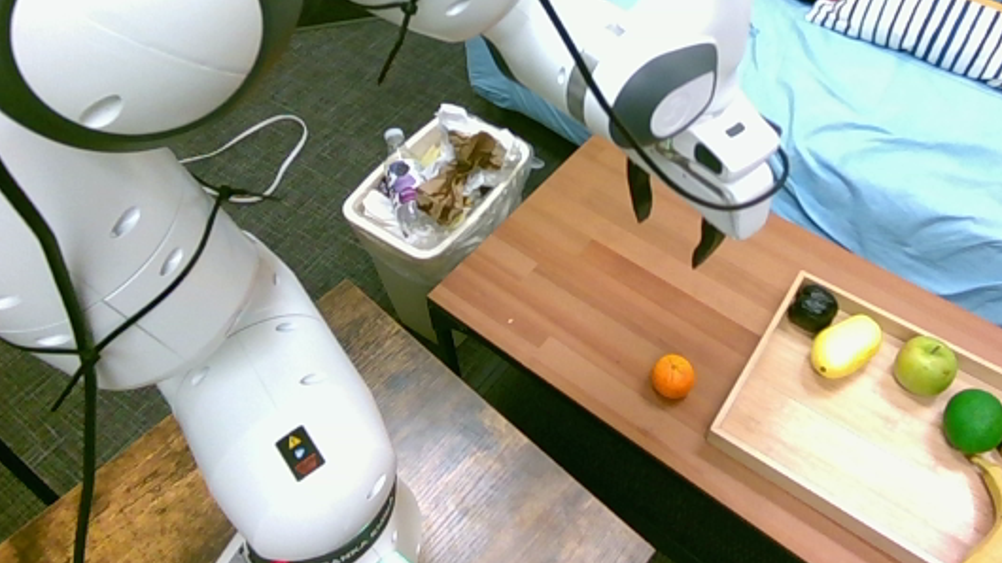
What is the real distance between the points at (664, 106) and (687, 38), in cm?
5.7
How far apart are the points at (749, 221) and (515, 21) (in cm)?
28.5
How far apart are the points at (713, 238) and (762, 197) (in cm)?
9.7
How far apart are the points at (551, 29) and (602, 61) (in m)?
0.060
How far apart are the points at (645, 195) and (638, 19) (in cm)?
29.2
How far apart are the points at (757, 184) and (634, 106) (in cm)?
17.7
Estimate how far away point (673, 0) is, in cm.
57.7
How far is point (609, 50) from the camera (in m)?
0.573
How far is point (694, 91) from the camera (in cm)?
58.6
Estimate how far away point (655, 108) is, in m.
0.566
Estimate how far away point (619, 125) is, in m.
0.573
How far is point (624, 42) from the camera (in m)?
0.572
